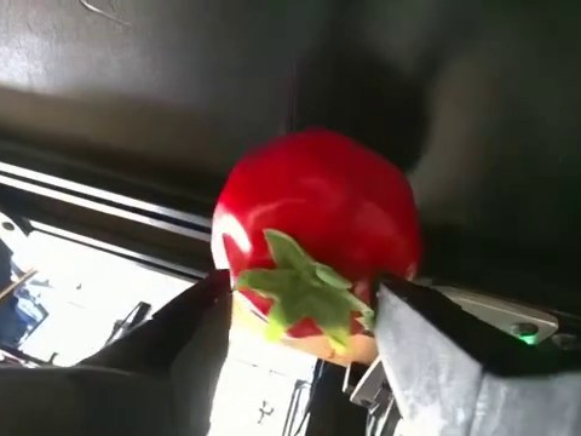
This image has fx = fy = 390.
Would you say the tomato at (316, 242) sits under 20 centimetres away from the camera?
Yes.

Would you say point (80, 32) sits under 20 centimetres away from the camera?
Yes.

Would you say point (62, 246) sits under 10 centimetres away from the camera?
No.

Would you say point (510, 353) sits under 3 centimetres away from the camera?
No.

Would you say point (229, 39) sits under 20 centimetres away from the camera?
Yes.

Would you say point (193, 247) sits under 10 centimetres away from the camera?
No.

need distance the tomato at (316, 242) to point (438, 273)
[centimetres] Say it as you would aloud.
Eight centimetres.

